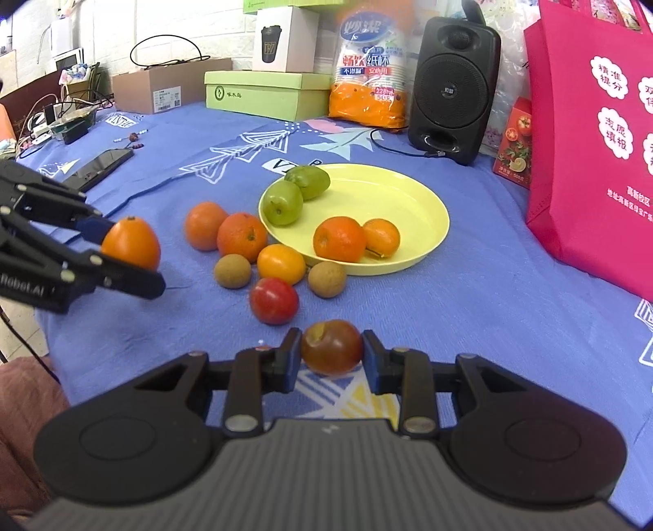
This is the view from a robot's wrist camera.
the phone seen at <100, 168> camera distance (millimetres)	348
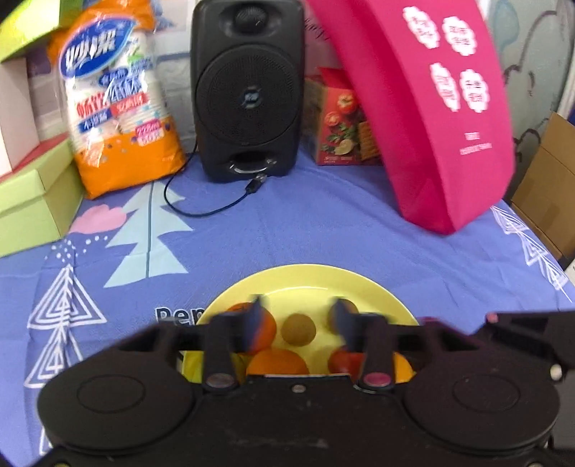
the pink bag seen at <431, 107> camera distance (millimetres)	247
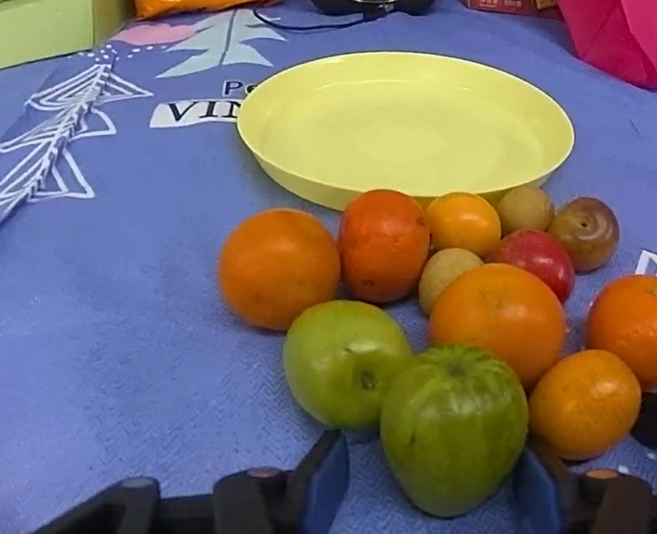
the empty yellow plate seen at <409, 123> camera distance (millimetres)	327
